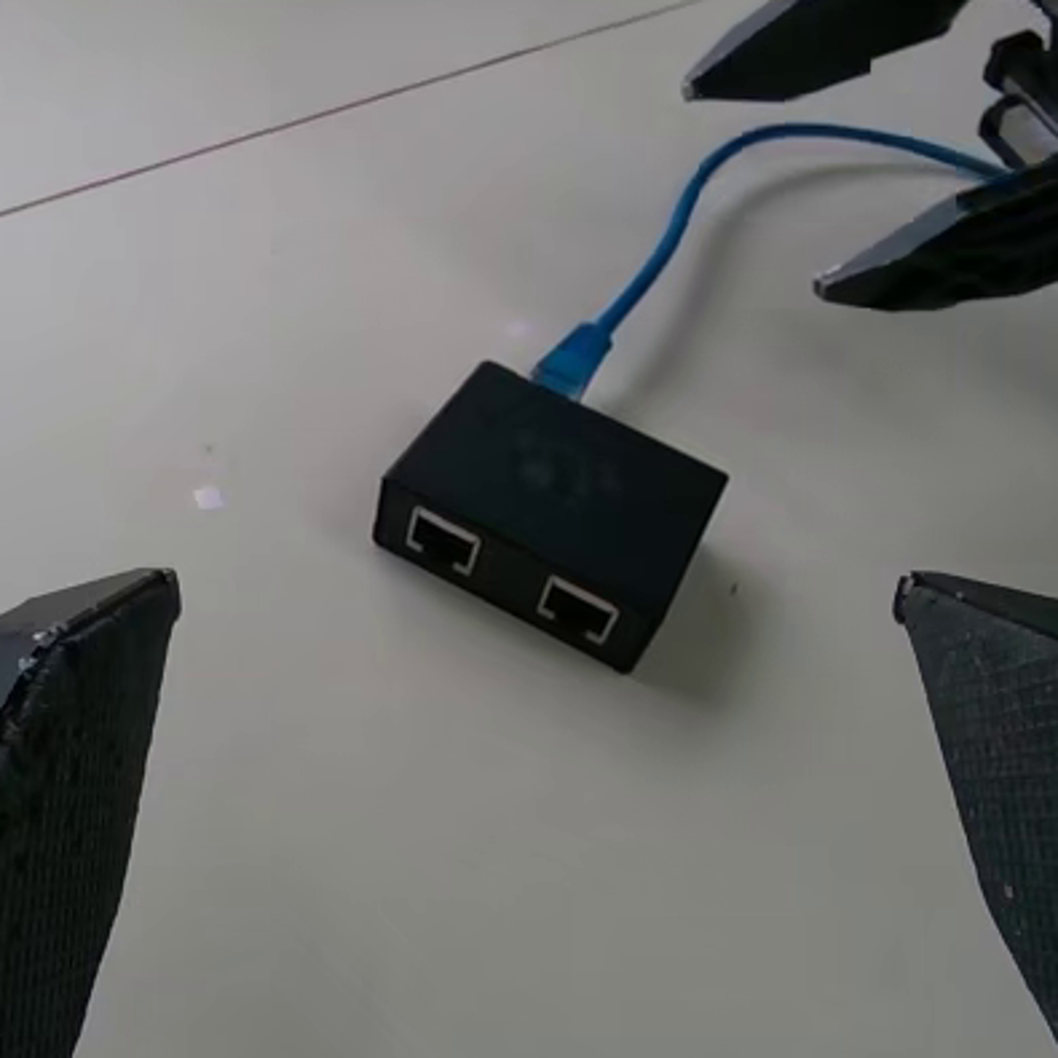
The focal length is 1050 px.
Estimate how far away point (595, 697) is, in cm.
20.3
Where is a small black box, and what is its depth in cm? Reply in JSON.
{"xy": [534, 502], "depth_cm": 20.6}
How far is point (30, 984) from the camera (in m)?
0.068
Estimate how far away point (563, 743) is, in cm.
19.4
